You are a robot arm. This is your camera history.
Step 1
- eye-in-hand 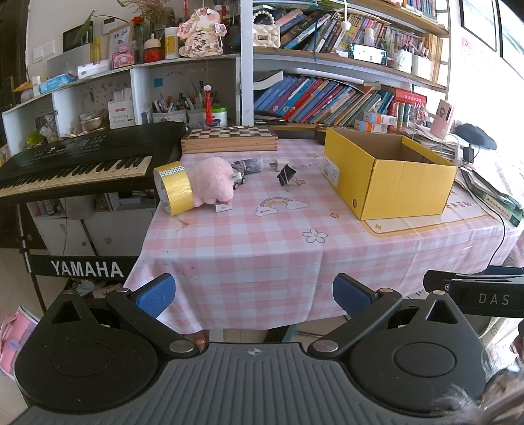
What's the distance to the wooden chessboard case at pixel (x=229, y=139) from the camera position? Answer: around 26.7 inches
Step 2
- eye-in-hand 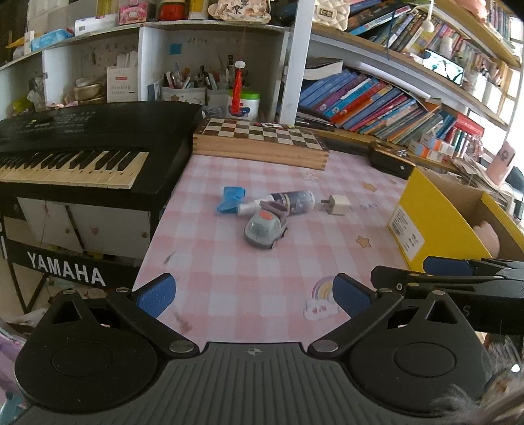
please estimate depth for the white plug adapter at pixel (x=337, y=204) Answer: around 14.5 inches
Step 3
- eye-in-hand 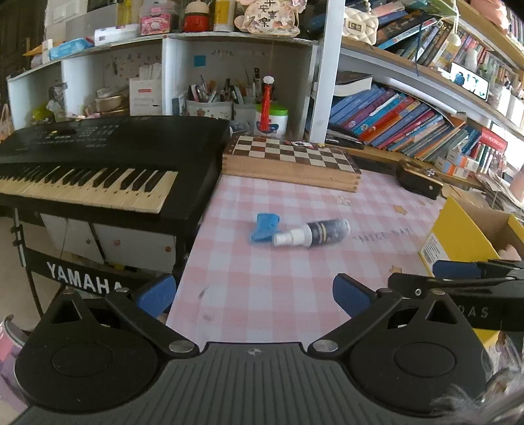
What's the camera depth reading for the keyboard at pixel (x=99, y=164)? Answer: around 17.3 inches
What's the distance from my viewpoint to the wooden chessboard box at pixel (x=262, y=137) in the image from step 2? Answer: around 19.0 inches
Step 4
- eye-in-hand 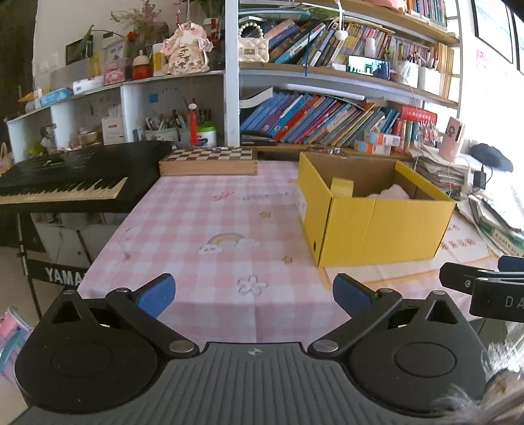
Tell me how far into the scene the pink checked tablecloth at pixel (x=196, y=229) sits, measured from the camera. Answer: around 17.2 inches
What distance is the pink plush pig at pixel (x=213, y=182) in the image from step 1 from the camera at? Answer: around 15.0 inches
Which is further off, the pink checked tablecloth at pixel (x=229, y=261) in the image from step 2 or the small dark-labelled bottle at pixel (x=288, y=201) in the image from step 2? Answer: the small dark-labelled bottle
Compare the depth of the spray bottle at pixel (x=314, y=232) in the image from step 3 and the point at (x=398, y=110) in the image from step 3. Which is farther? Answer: the point at (x=398, y=110) in the image from step 3
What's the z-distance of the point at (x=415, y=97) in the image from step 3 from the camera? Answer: around 21.2 inches
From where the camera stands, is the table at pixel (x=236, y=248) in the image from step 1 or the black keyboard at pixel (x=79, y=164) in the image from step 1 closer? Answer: the table
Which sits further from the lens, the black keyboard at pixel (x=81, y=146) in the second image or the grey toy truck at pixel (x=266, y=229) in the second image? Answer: the black keyboard
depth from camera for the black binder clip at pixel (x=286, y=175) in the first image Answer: around 19.5 inches
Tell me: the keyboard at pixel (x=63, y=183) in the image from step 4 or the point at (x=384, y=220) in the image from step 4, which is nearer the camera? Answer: the point at (x=384, y=220) in the image from step 4
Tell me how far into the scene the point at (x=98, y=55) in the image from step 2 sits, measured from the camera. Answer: around 25.4 inches
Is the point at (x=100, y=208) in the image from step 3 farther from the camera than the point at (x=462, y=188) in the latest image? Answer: no
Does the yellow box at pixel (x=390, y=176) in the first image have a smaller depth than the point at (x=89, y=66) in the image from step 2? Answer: yes
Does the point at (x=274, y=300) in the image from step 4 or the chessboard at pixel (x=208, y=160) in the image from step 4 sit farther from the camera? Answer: the chessboard at pixel (x=208, y=160) in the image from step 4
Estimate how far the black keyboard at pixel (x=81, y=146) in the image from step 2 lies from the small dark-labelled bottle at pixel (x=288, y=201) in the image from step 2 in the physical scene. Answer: around 17.5 inches
